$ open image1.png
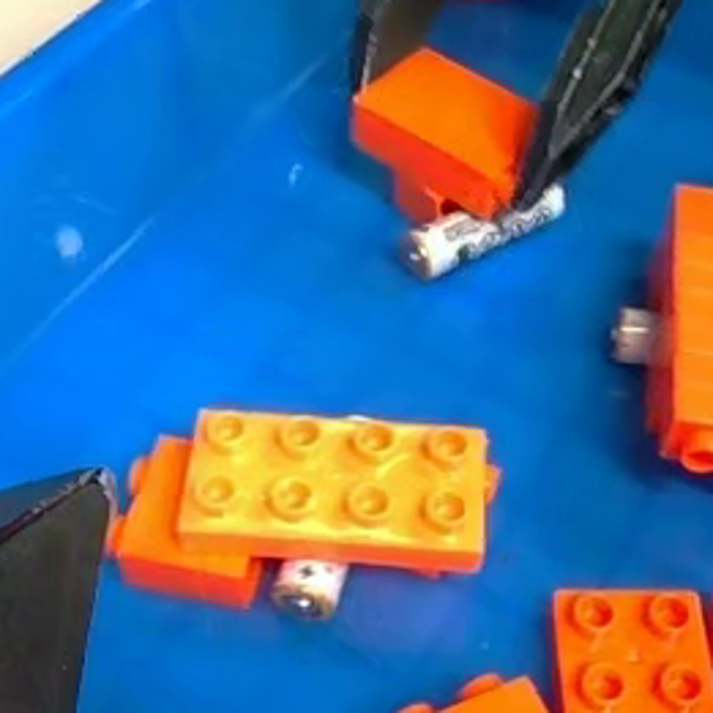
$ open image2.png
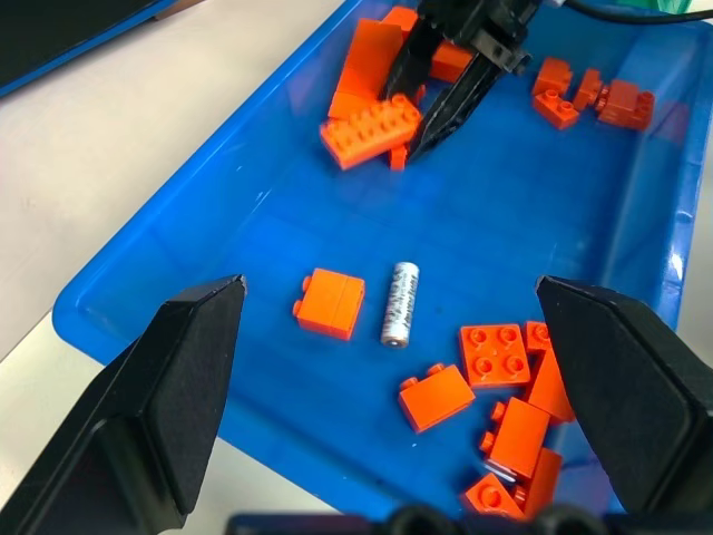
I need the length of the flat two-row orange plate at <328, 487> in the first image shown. Around 59 mm
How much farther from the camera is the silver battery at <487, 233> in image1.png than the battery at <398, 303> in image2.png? 50 mm
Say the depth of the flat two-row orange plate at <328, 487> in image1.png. Around 213 mm
